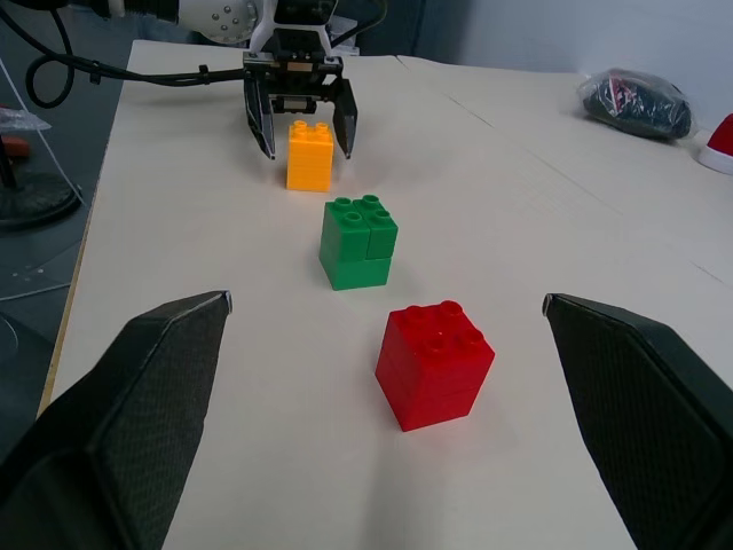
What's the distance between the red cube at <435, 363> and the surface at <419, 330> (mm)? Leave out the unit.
17
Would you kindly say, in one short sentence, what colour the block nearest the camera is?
The nearest block is red.
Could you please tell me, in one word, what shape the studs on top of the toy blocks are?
Round
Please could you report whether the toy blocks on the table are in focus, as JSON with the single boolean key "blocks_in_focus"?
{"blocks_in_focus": true}
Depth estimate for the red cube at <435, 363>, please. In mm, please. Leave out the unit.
160
